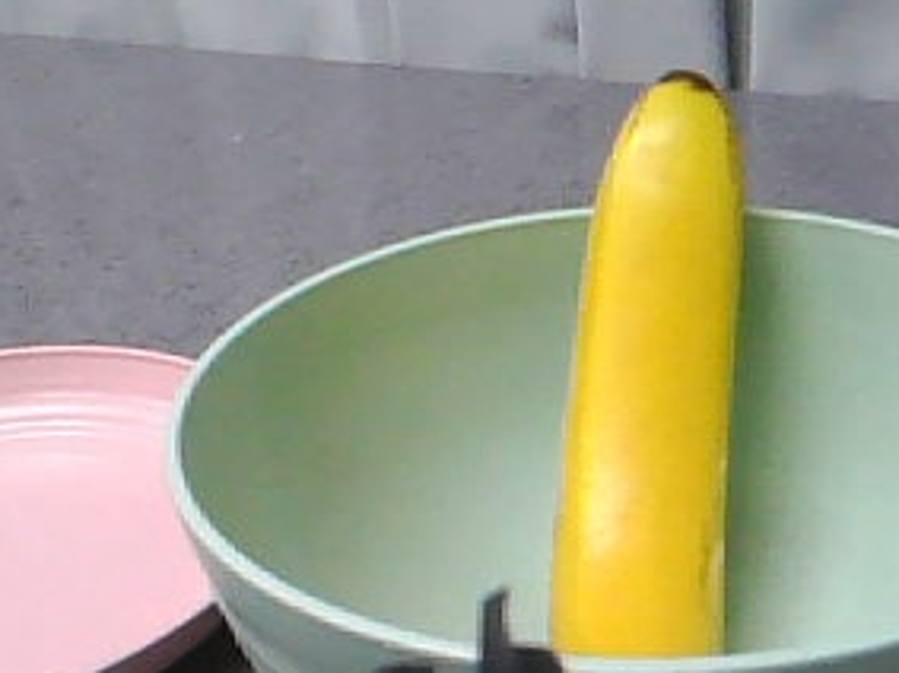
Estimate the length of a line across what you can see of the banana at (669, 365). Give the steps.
Physical size: about 3.7 cm
Edge pixels: (575, 361), (730, 368)
Size in pixels = sqrt((730 - 575)^2 + (368 - 361)^2) = 155 px
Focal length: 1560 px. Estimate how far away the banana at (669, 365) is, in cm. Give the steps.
Distance from the camera = focal length * physical size / size in pixels = 1560 * 3.7 / 155 = 37.2 cm
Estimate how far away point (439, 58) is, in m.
0.892
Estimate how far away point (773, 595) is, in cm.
39.7
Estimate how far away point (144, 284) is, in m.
0.645
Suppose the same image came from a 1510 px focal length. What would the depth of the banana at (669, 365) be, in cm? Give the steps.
Distance from the camera = focal length * physical size / size in pixels = 1510 * 3.7 / 155 = 36.0 cm
